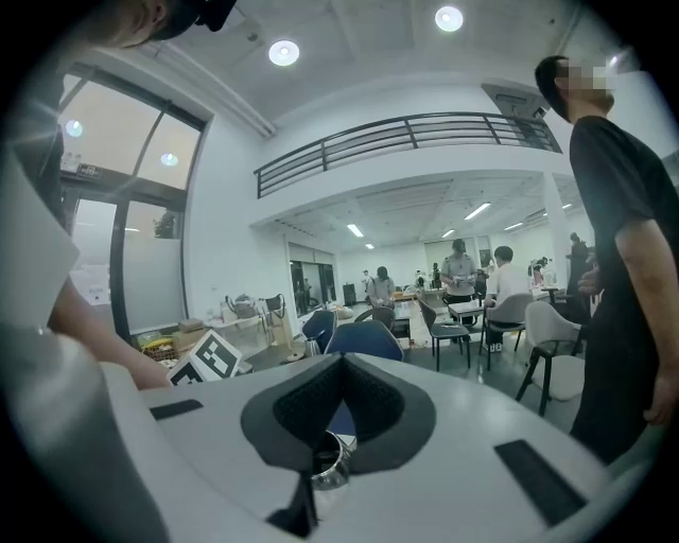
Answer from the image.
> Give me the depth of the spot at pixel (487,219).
Around 471.3cm.
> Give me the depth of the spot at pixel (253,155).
Around 314.8cm.
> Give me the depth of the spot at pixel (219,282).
Around 238.9cm.
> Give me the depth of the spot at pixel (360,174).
Around 232.8cm.
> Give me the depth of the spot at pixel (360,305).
Around 723.9cm.
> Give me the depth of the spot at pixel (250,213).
Around 306.7cm.
